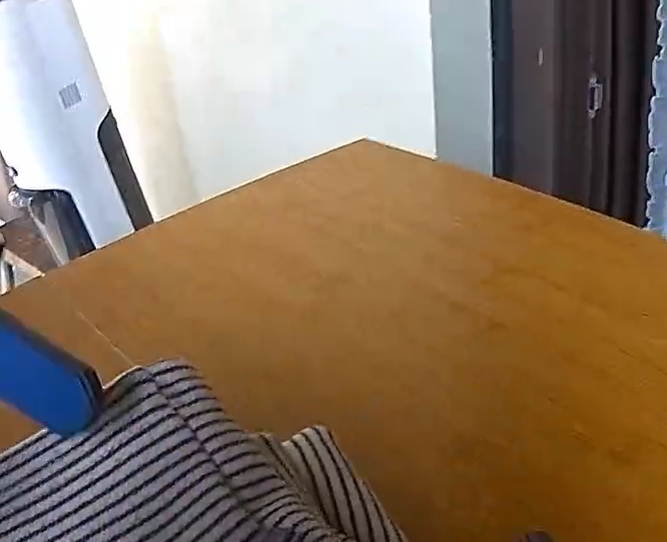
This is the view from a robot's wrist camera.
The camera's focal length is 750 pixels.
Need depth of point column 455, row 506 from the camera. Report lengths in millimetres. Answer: 248
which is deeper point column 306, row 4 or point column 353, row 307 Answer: point column 306, row 4
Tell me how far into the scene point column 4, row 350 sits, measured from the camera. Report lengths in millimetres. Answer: 159
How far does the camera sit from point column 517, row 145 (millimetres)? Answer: 713
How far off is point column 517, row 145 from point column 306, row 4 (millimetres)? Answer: 251
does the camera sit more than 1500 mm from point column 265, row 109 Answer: No.
